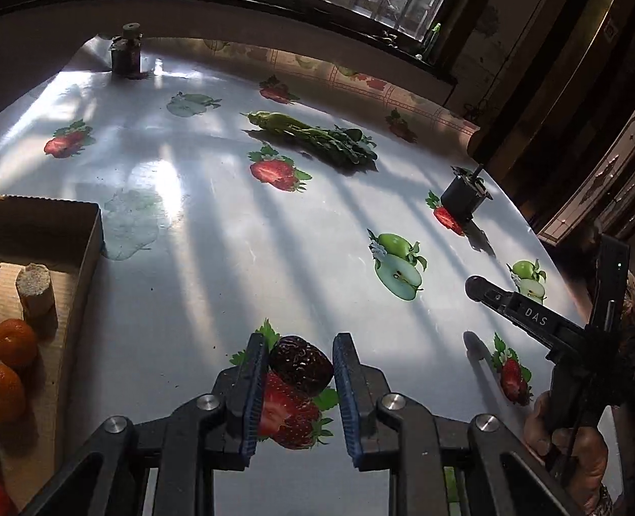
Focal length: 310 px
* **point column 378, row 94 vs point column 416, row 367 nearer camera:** point column 416, row 367
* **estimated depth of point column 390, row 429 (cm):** 7.0
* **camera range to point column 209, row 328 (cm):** 20.6
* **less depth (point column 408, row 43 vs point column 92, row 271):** point column 92, row 271
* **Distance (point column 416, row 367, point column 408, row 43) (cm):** 138.2
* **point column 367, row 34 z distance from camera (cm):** 103.5
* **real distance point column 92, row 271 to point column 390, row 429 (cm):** 22.5
